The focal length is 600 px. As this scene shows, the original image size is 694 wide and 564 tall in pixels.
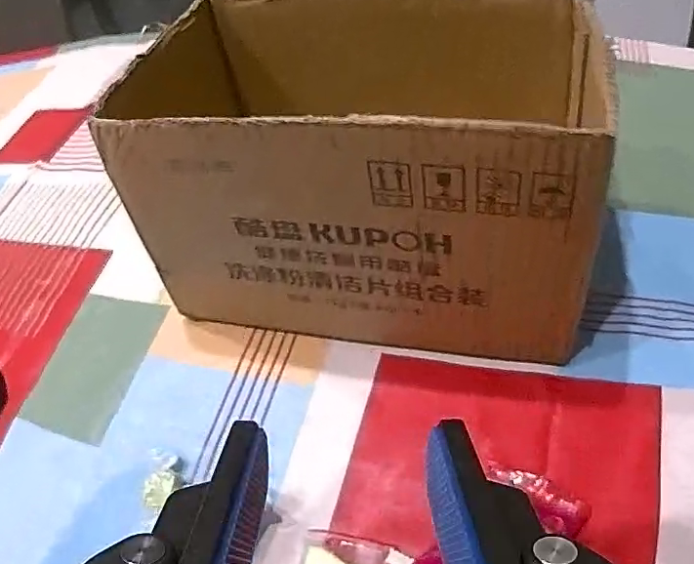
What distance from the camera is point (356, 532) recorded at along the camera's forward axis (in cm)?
27.0

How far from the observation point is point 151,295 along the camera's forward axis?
0.391 metres

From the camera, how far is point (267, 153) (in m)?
0.243

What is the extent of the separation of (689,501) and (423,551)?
134 millimetres

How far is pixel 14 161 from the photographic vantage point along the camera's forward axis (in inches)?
21.49

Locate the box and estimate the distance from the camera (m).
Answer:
(367, 198), 0.248 m

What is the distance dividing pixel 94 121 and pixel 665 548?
334 millimetres

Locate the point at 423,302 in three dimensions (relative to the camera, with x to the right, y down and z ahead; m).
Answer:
(0.037, 0.010, 0.293)

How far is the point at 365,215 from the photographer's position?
25.6 centimetres

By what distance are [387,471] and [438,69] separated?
0.765 ft

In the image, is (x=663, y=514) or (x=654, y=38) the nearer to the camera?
(x=663, y=514)

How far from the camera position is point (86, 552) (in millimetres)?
276

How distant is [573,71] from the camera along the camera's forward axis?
1.053 ft

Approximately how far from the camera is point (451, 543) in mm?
92

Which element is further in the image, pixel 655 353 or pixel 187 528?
pixel 655 353

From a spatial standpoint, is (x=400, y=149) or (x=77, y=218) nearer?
(x=400, y=149)

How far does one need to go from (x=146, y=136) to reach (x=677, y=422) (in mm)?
297

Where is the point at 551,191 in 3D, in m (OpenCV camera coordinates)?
(0.078, -0.034, 0.220)
